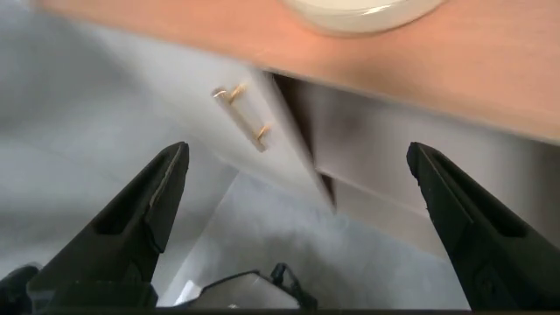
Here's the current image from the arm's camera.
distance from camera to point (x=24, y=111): 50.6 cm
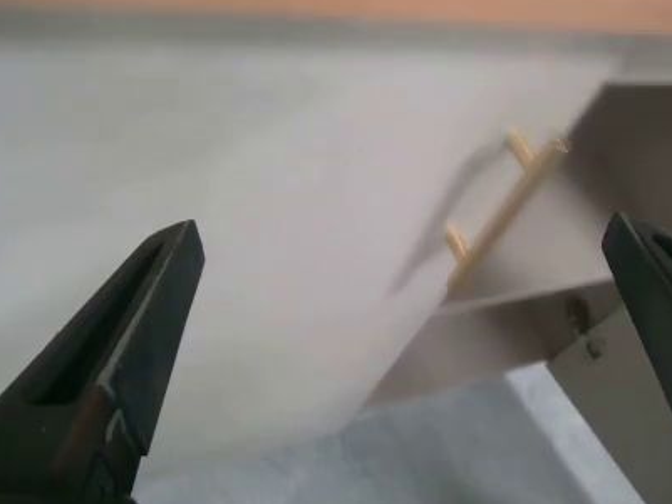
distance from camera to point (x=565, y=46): 23.9 cm
